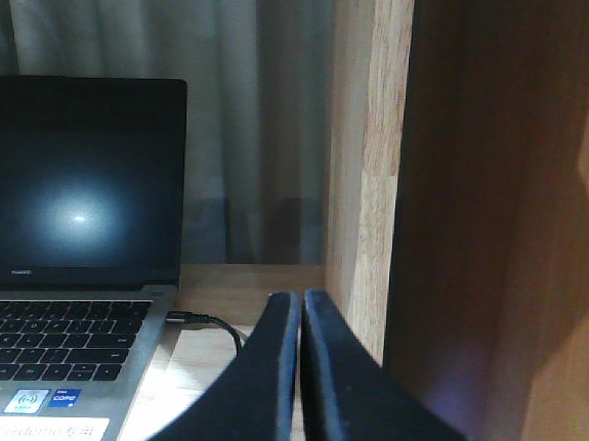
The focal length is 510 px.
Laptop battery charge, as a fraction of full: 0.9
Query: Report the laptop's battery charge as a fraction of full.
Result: 0.9 of full
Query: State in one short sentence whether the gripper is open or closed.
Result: The gripper looks closed.
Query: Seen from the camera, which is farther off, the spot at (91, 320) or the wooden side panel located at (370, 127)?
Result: the spot at (91, 320)
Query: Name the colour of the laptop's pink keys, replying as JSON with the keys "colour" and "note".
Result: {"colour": "black", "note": "The laptop's keys are black, not pink."}
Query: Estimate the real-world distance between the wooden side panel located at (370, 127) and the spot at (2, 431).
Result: 0.302 m
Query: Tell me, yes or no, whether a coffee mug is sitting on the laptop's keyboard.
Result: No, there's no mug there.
